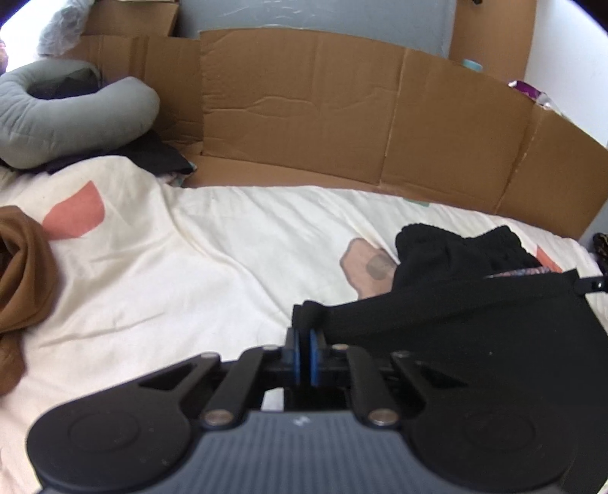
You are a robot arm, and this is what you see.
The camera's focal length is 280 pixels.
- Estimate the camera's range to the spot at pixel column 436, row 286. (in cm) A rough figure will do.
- about 17 cm
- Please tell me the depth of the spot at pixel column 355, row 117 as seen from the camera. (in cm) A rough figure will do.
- about 35 cm
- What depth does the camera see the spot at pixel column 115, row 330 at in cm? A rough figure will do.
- about 16 cm
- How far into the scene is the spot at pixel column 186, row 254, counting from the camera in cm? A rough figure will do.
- about 23 cm
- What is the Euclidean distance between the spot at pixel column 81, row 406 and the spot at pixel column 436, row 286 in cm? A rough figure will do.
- about 19 cm
